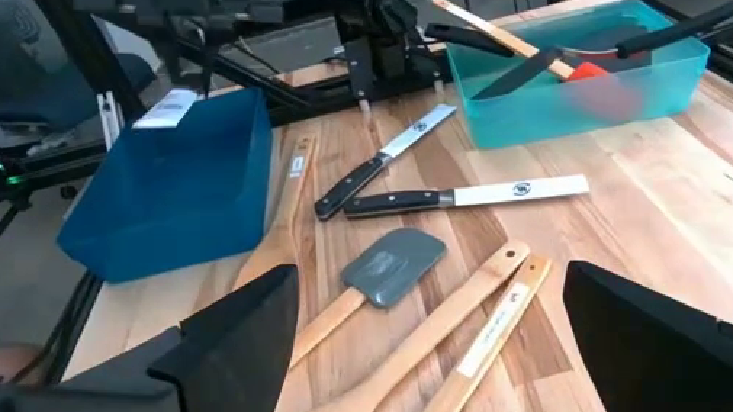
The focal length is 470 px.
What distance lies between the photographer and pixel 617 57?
508 millimetres

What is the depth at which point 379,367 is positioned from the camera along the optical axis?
34.5cm

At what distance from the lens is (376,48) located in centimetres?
63.9

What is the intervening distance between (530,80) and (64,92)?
2.202 m

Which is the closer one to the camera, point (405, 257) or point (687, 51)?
point (405, 257)

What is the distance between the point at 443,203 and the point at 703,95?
334 millimetres

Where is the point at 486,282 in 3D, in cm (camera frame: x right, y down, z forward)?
(9.8, 6.2, 37.8)

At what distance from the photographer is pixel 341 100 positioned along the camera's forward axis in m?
0.664

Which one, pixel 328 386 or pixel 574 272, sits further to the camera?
pixel 328 386

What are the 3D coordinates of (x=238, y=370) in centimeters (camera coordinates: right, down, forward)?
(-2.0, 2.6, 7.5)

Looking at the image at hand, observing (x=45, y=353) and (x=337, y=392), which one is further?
(x=45, y=353)

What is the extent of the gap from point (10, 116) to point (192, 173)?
181.8 centimetres

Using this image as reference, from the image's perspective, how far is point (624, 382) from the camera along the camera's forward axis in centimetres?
8.1

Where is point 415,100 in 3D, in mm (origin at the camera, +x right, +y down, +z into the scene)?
(69, -146, 648)

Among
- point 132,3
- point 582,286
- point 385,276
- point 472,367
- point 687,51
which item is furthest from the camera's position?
point 687,51

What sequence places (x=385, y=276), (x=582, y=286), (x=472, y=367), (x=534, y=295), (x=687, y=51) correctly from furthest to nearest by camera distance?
(x=687, y=51) > (x=385, y=276) > (x=534, y=295) > (x=472, y=367) > (x=582, y=286)

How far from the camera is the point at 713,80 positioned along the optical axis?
1.703ft

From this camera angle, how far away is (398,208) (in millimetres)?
470

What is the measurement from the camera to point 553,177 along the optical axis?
18.24 inches

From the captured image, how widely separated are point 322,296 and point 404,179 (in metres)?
0.168

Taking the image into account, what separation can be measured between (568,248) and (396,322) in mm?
158

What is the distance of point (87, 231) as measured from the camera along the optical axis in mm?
496

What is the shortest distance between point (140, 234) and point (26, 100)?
2112 mm
